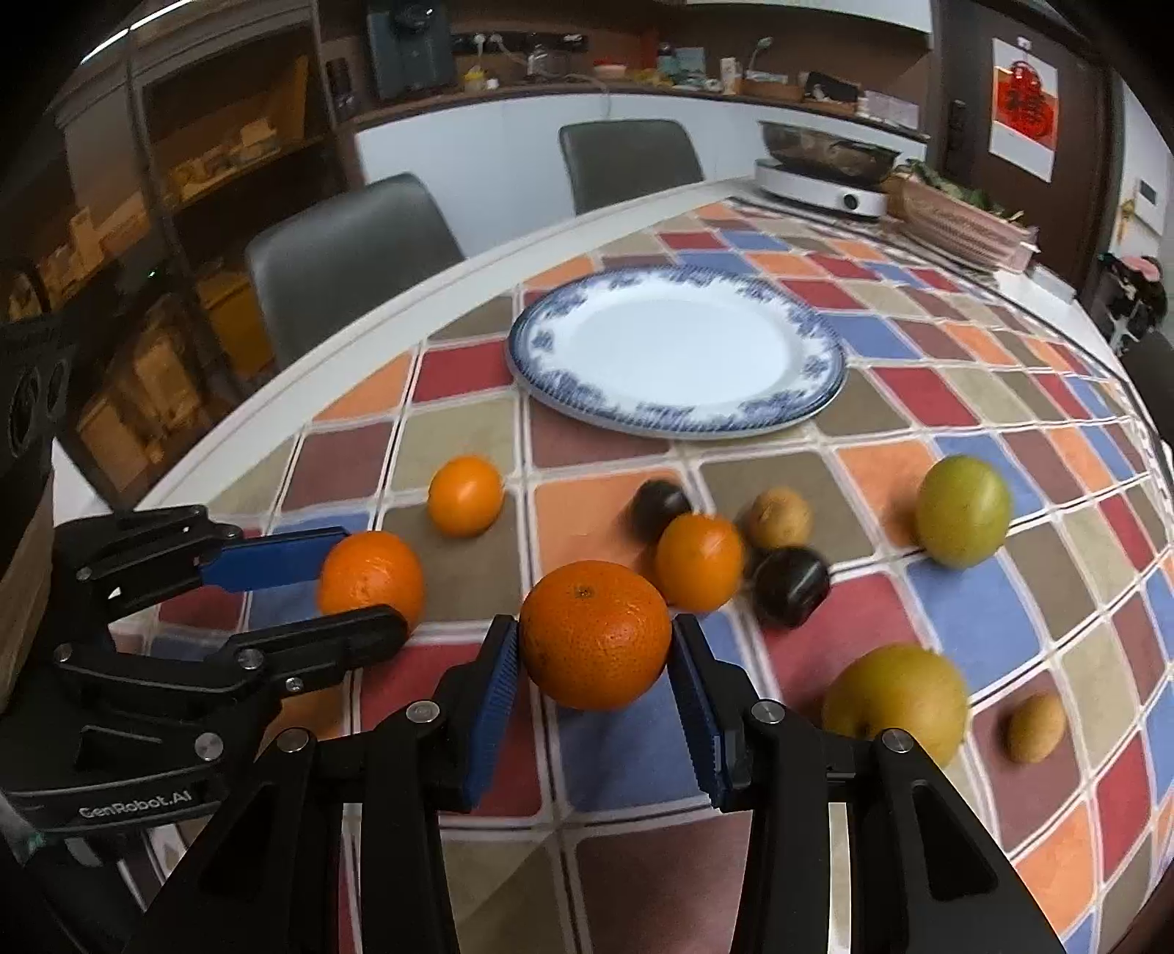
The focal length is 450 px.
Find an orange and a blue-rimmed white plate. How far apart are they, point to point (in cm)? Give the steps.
Orange: pixel (596, 627), depth ≈ 9.8 cm
Blue-rimmed white plate: pixel (690, 352), depth ≈ 27.1 cm
Gap in the image plane ≈ 13.8 cm
Depth gap = 27.1 - 9.8 = 17.3 cm
Distance = √(gap in the image plane² + depth gap²) = √(13.8² + 17.3²) = 22.1 cm
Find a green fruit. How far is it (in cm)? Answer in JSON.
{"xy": [963, 498], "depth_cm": 13.8}
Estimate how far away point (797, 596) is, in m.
0.141
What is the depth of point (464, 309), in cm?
35.0
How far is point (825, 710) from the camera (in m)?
0.117
